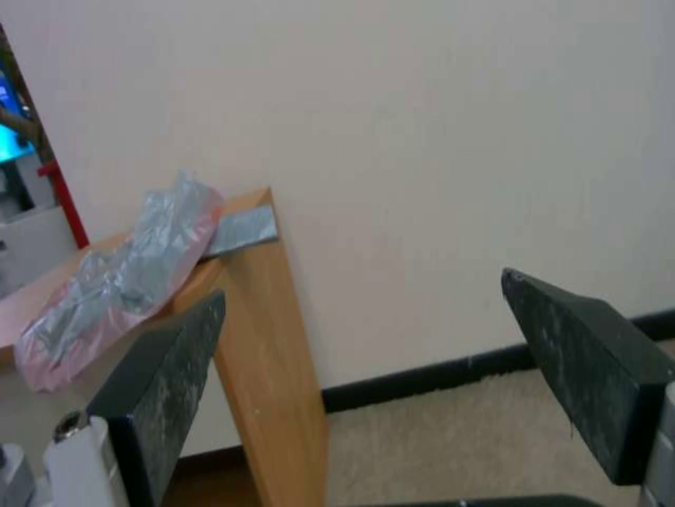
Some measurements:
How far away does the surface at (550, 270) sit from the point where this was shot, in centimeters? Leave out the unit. 72.4
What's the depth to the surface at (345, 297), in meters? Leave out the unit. 0.756
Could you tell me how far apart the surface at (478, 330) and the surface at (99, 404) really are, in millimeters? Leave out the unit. 794
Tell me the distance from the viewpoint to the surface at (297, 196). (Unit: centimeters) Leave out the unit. 69.4
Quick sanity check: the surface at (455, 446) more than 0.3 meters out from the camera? yes
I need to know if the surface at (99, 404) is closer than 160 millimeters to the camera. yes
